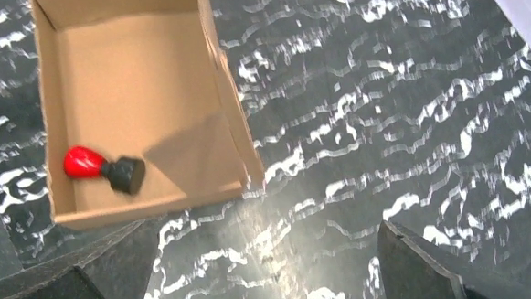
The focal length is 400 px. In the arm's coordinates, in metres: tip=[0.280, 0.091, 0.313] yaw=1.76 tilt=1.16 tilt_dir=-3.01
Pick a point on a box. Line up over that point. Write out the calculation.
Box: pixel (141, 100)
Where the gripper would land: (239, 275)
Error right in the picture ~ -0.121 m
Error up in the picture ~ 0.203 m
Picture right, in the arm's axes = (cos(yaw), sin(yaw)) = (cos(1.76), sin(1.76)) = (-0.188, 0.982)
Picture up, in the arm's axes = (-sin(yaw), cos(yaw)) = (-0.982, -0.188)
Move = error right * picture right + error up * picture up = -0.121 * (-0.188, 0.982) + 0.203 * (-0.982, -0.188) = (-0.177, -0.157) m
Target = tip + move = (0.280, 0.091) + (-0.177, -0.157) = (0.103, -0.066) m
Length of the move = sqrt((-0.177)**2 + (-0.157)**2) = 0.237 m
Already lined up (within 0.02 m)? 0.237 >= 0.02, so no
